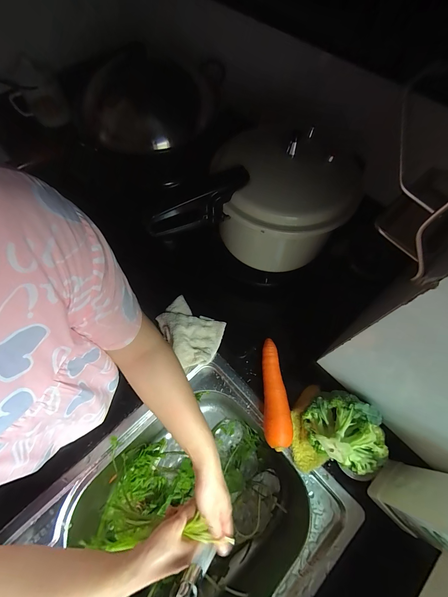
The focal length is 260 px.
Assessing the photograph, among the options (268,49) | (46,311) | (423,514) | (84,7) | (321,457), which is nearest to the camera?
(46,311)

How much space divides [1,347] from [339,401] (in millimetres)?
435

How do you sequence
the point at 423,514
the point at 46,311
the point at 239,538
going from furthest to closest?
the point at 239,538, the point at 423,514, the point at 46,311

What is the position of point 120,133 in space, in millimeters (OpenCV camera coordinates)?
(-260, -413, 656)

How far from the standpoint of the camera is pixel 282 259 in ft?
1.723

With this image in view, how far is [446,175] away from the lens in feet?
1.247

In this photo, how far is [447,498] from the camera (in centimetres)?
33.9

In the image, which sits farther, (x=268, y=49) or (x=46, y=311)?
(x=268, y=49)

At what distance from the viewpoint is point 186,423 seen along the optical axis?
390 millimetres

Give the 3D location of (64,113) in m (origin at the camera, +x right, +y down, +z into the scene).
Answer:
(-0.548, -0.638, 0.902)

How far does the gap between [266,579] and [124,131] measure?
3.602 feet

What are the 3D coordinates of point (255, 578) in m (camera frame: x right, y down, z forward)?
(0.070, 0.616, 0.576)

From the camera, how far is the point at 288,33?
563 millimetres

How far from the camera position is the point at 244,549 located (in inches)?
23.00

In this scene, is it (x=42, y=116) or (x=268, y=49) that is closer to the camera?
(x=268, y=49)

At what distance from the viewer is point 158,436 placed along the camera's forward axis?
66.2 centimetres

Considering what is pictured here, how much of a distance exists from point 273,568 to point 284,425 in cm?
39.8

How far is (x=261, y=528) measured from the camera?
1.864 feet

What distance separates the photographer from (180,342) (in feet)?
1.809

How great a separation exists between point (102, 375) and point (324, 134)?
2.700 ft

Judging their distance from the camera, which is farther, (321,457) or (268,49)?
(268,49)

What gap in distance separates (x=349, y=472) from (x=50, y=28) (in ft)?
4.562

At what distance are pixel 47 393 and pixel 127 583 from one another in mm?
252
